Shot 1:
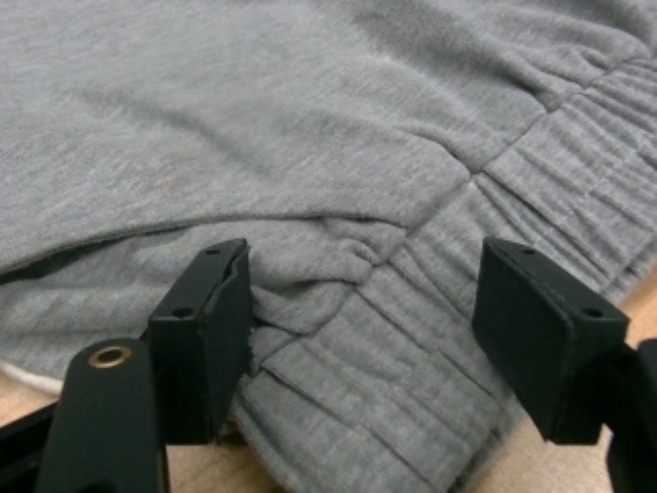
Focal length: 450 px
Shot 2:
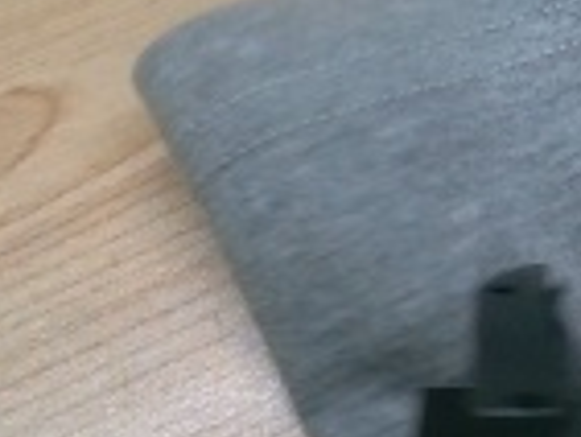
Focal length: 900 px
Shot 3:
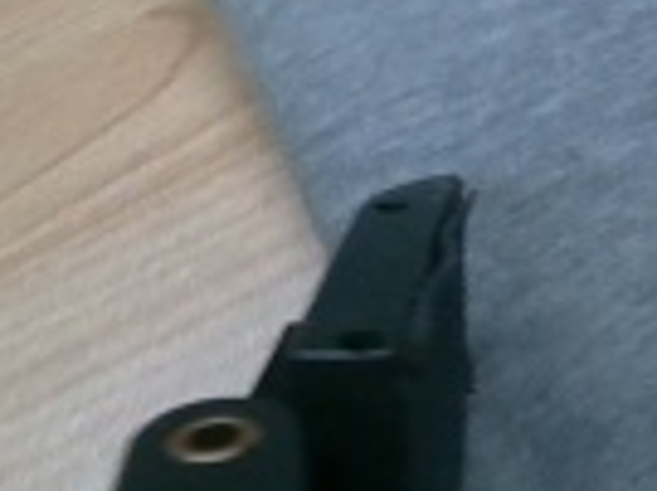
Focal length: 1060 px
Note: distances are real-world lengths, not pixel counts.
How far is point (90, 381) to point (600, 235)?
Roughly 6.2 cm.

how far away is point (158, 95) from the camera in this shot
14.3 cm, roughly.

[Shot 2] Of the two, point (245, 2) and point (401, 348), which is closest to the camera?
Pretty sure it's point (401, 348).

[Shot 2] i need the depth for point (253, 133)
It's about 11.3 cm away.

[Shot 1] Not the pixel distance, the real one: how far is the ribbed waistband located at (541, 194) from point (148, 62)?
roughly 13.3 cm

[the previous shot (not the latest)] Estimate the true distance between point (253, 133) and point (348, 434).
Roughly 3.9 cm.

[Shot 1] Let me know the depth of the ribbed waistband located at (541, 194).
11.4 cm, roughly.

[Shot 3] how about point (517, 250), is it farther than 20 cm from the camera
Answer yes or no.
No

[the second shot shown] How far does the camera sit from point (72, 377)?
About 12.4 cm.

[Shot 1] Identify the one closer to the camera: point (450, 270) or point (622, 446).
Looks like point (622, 446).

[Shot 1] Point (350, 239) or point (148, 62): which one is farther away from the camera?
Looks like point (148, 62).

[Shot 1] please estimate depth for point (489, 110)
That's 13.8 cm.

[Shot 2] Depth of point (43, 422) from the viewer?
Looks like 12.2 cm.

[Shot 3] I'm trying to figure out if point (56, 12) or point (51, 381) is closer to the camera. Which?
Point (51, 381), by the look of it.

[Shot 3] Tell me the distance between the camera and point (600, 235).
That's 9.9 cm.

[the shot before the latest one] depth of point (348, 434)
Somewhere near 9.5 cm.

